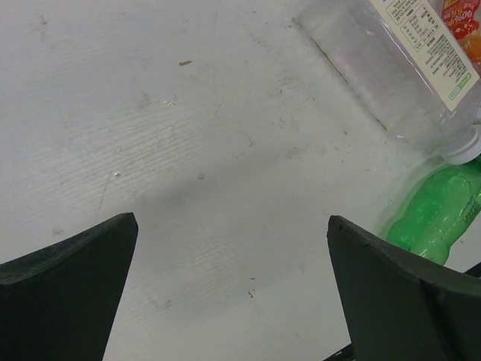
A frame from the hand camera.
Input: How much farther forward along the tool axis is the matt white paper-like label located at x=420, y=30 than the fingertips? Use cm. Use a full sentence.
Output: For the fingertips to be even with the matt white paper-like label located at x=420, y=30, the arm must advance 20.5 centimeters.
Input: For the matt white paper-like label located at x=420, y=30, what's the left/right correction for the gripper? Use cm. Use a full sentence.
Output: The left/right displacement of the matt white paper-like label located at x=420, y=30 relative to the tool tip is 16.0 centimeters to the right.
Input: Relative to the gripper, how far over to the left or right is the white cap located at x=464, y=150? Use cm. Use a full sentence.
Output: Centering the tool tip on the white cap located at x=464, y=150 calls for a sideways translation of 23.4 centimeters to the right.
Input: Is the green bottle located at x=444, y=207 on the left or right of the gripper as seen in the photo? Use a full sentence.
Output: For alignment with the green bottle located at x=444, y=207, the direction of travel is right.
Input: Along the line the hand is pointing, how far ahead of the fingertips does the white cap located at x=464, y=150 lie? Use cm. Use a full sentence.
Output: To be level with the white cap located at x=464, y=150, the gripper must still advance 16.1 centimeters.
